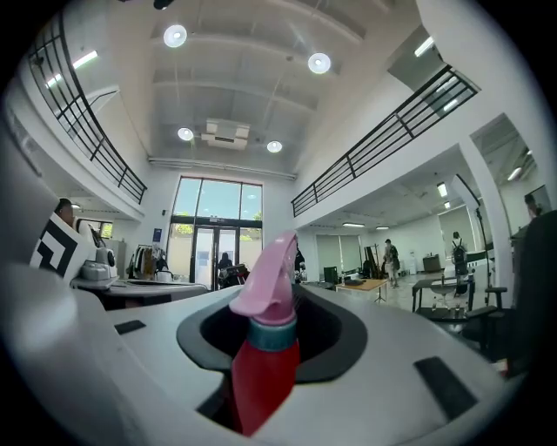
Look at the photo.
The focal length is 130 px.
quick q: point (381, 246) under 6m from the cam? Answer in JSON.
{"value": true}
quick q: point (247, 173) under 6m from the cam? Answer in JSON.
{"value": true}
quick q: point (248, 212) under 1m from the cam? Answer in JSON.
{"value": false}
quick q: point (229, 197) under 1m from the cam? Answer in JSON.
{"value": false}
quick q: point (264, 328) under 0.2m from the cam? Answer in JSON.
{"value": true}
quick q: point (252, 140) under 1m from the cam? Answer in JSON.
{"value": false}
